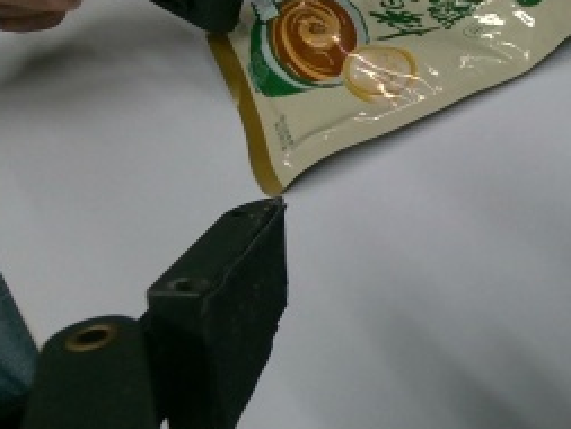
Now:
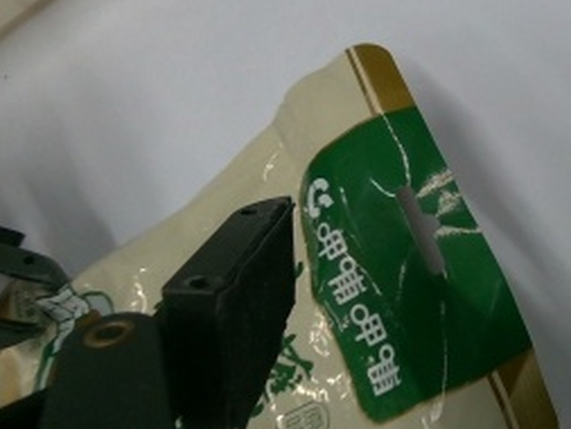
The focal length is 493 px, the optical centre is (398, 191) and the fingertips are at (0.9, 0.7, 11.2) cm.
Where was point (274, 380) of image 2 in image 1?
[454, 14]
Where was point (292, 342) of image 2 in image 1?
out of view
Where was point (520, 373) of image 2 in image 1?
out of view
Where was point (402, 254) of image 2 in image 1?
out of view
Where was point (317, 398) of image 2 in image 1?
[488, 21]
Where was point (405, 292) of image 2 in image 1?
out of view
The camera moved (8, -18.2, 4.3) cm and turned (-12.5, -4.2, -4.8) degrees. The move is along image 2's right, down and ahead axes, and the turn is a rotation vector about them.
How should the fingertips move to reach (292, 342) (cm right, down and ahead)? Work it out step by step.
Same point in image 1: out of view, so can't triangulate
Estimated depth ≈ 14.7 cm
Right of the camera = (x − centre x) × depth / focal length = (292 − 398) × 14.7 / 493 = -3.2 cm
Down from the camera = (y − centre y) × depth / focal length = (342 − 191) × 14.7 / 493 = 4.5 cm
From the fingertips = (right, down, depth) − fingertips = (-3.2, 4.5, 14.7) − (0.9, 0.7, 11.2) = (-4.1, 3.8, 3.5) cm
Between the fingers? no
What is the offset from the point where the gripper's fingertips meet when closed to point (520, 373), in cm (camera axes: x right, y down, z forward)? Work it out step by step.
Same point in image 1: out of view, so can't triangulate
Estimated depth ≈ 12.5 cm
Right of the camera = (x − centre x) × depth / focal length = (520 − 398) × 12.5 / 493 = 3.1 cm
Down from the camera = (y − centre y) × depth / focal length = (373 − 191) × 12.5 / 493 = 4.6 cm
From the fingertips = (right, down, depth) − fingertips = (3.1, 4.6, 12.5) − (0.9, 0.7, 11.2) = (2.2, 3.9, 1.3) cm
Between the fingers? no
